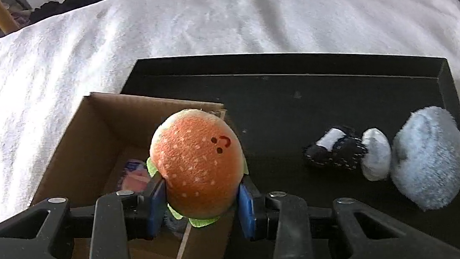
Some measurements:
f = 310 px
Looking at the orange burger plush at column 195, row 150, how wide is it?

around 3.4cm

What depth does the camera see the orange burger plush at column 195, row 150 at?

around 12.4cm

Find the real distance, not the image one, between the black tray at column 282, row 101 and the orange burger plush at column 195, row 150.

around 23.9cm

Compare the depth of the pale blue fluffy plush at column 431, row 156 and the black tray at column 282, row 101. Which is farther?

the black tray

